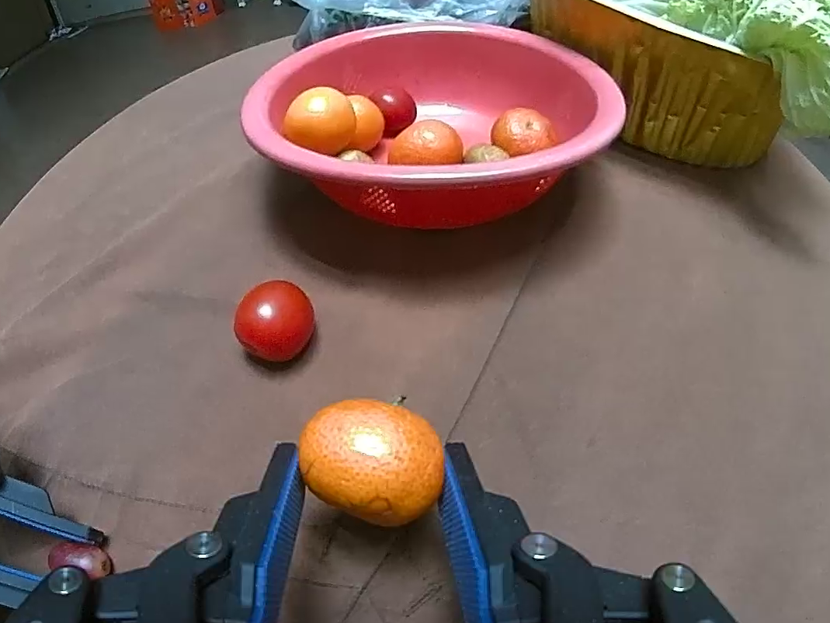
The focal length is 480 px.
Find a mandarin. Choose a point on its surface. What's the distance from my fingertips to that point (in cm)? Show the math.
Where the fingertips would meet: at (372, 470), depth: about 12.9 cm
Mandarin: at (371, 461), depth: about 10.5 cm
Ahead = object depth - fingertip depth = 10.5 - 12.9 = -2.4 cm
Right of the fingertips: about 0.0 cm
Down from the fingertips: about -0.9 cm
Straight-line distance = sqrt(ahead^2 + right^2 + down^2) = sqrt((-2.4)^2 + 0.0^2 + (-0.9)^2) = 2.6 cm
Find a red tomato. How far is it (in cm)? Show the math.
Location: (274, 320)
Opposite edges: (246, 292), (304, 351)
Size in pixels = sqrt((304 - 246)^2 + (351 - 292)^2) = 83 px
Actual size: about 3.2 cm
Distance from the camera = focal length * actual size / size in pixels = 480 * 3.2 / 83 = 18.5 cm
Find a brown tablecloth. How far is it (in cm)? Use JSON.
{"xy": [638, 381], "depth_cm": 16.6}
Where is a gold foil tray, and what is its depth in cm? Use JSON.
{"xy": [678, 92], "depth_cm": 20.9}
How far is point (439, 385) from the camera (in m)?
0.177
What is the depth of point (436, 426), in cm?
16.7
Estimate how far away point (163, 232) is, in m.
0.257
